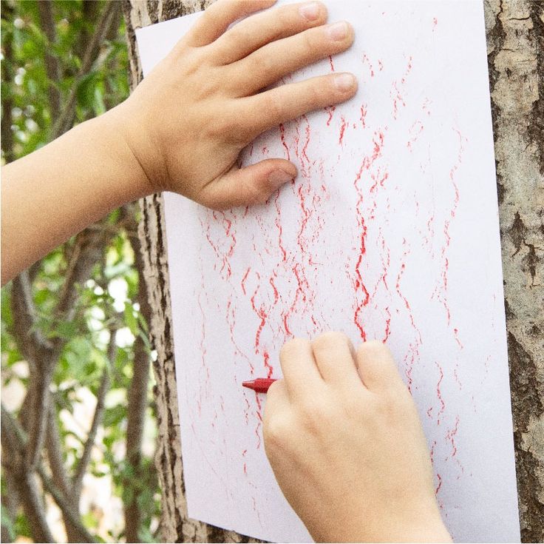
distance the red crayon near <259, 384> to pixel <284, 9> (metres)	0.203
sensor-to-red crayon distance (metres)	0.505
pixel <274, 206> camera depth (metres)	0.500
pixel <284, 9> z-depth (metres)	0.472
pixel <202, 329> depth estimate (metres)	0.538
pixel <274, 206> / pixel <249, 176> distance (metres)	0.023
